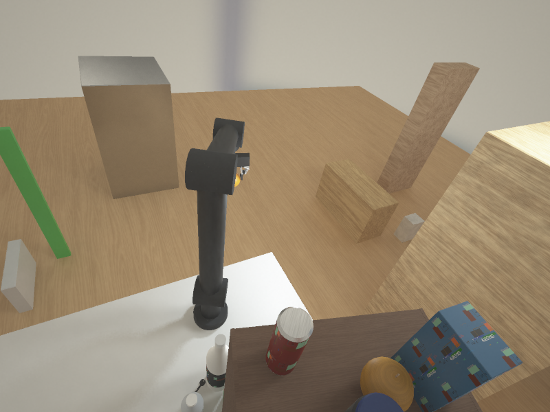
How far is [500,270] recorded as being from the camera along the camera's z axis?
125.7 cm

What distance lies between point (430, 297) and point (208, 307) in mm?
1226

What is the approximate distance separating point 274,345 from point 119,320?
2.917ft

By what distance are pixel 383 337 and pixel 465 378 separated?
6.92 inches

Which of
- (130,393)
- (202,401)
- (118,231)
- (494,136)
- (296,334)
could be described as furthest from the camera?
(118,231)

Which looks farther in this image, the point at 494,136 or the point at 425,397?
the point at 494,136

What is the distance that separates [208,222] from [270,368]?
399mm

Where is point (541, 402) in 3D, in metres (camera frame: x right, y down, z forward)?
(1.724, 1.270, 1.902)

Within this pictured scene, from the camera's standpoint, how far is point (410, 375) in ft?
1.610

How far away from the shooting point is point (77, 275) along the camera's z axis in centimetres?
207.5

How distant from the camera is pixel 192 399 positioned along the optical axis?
2.656 ft

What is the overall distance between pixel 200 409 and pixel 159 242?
174.9cm

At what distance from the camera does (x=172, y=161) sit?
106.37 inches

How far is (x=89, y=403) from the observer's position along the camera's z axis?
0.889 metres

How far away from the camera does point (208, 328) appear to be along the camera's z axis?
3.582ft

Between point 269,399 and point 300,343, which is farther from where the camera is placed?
point 269,399

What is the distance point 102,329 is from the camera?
1.050m

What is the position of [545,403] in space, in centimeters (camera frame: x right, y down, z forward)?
(174.8, 127.7, 190.0)

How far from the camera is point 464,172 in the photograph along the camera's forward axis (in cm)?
130.5

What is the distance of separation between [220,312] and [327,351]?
682 mm

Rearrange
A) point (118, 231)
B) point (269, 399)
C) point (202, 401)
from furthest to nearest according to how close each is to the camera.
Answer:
point (118, 231), point (202, 401), point (269, 399)

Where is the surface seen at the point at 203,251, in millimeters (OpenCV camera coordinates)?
(-206, 132, 851)
